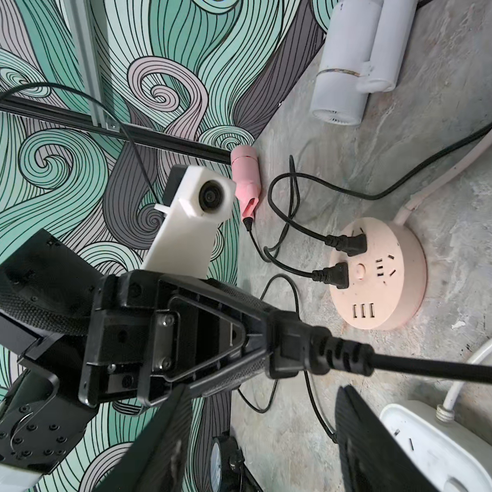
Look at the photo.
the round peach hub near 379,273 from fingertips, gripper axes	Right by 4 in, down by 2 in, forward by 6 in
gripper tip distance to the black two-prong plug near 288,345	1 in
